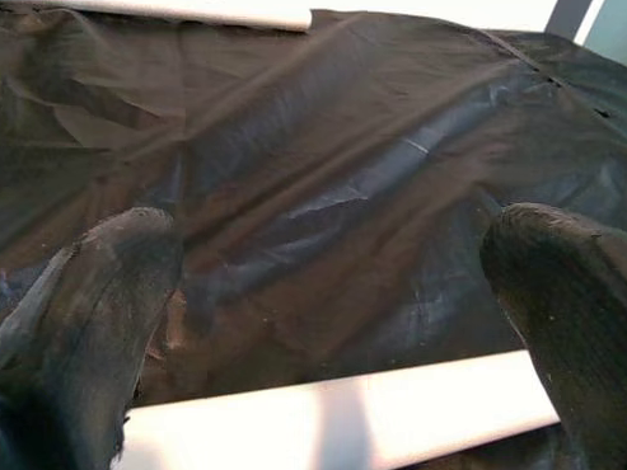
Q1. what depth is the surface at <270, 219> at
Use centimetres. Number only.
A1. 26.5

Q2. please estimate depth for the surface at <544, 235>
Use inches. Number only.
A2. 3.3

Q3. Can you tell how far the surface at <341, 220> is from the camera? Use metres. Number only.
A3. 0.275

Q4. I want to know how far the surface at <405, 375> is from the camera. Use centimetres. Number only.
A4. 18.5

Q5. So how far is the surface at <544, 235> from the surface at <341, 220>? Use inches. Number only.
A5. 7.6

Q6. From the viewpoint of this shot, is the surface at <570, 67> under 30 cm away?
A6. no

